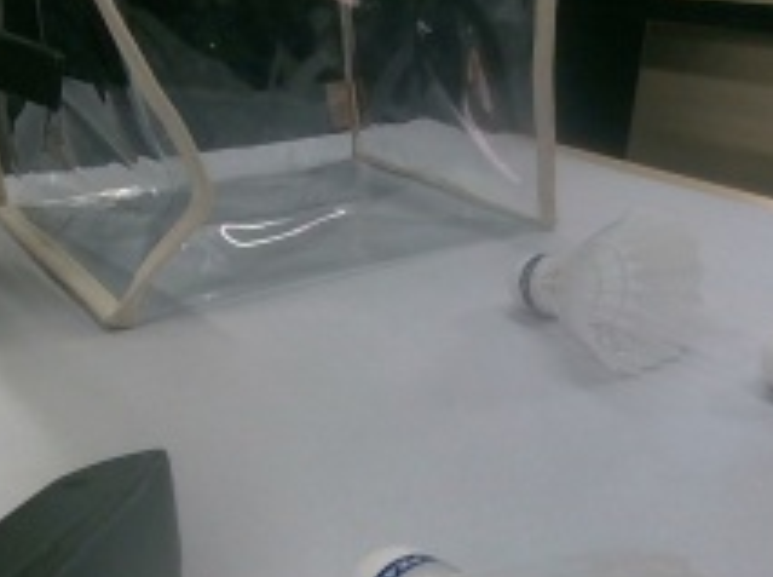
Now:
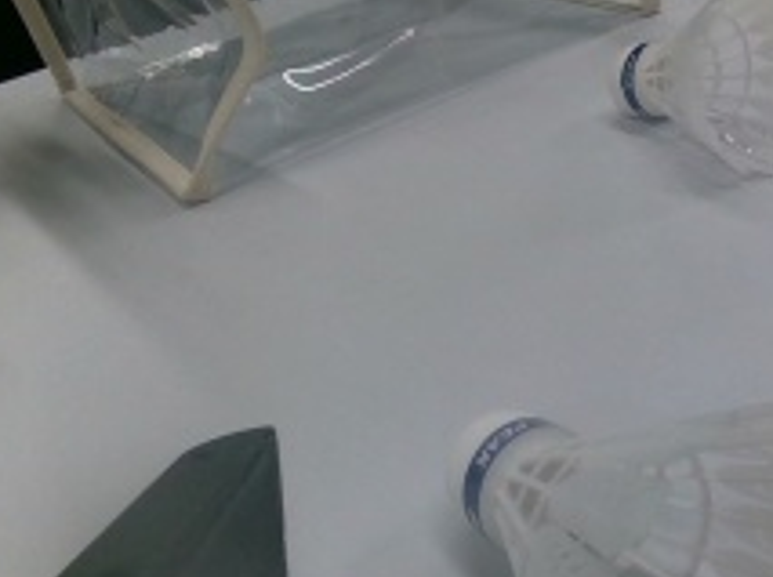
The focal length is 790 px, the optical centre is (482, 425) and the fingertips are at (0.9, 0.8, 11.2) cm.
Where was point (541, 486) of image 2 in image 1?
out of view
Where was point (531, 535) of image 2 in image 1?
out of view
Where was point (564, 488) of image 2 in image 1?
out of view
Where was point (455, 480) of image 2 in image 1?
out of view
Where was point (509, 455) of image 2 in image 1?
out of view
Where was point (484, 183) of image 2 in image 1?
[393, 349]
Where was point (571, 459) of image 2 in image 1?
out of view
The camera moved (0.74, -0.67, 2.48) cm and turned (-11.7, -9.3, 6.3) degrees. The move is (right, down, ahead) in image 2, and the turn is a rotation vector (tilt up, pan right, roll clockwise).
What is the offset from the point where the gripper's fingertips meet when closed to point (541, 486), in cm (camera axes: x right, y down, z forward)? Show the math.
Same point in image 1: out of view, so can't triangulate
Depth by eye: about 12.5 cm
Right of the camera = (x - centre x) * depth / focal length = (541 - 482) * 12.5 / 790 = 0.9 cm
Down from the camera = (y - centre y) * depth / focal length = (486 - 425) * 12.5 / 790 = 1.0 cm
From the fingertips = (right, down, depth) - fingertips = (0.9, 1.0, 12.5) - (0.9, 0.8, 11.2) = (0.0, 0.2, 1.3) cm
Would the fingertips close on that exact spot? maybe
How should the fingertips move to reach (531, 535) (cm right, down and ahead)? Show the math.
Same point in image 1: out of view, so can't triangulate
Depth by eye: about 12.1 cm
Right of the camera = (x - centre x) * depth / focal length = (531 - 482) * 12.1 / 790 = 0.8 cm
Down from the camera = (y - centre y) * depth / focal length = (535 - 425) * 12.1 / 790 = 1.7 cm
From the fingertips = (right, down, depth) - fingertips = (0.8, 1.7, 12.1) - (0.9, 0.8, 11.2) = (-0.1, 0.9, 0.9) cm
Would the fingertips close on that exact spot? maybe
